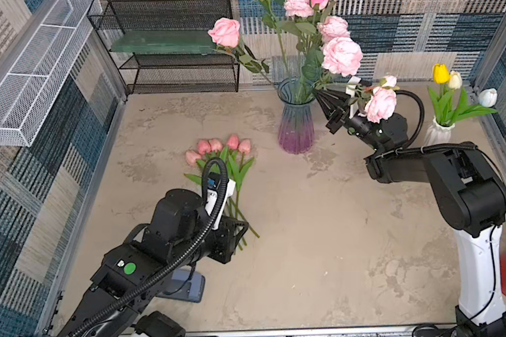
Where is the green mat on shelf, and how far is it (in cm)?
(131, 41), 100.3 cm
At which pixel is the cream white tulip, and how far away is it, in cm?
(455, 81), 83.2 cm
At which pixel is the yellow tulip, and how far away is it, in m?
(441, 75), 0.833 m
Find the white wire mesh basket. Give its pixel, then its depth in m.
(58, 34), 0.882 m
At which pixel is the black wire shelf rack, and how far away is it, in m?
(158, 34), 1.084 m
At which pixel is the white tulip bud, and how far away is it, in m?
(488, 97), 0.784 m
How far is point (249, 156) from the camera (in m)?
1.062
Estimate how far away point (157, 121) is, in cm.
115.7
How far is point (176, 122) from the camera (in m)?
1.163
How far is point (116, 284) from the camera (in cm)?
49.7
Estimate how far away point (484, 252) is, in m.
0.603
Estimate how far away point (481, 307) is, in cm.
63.6
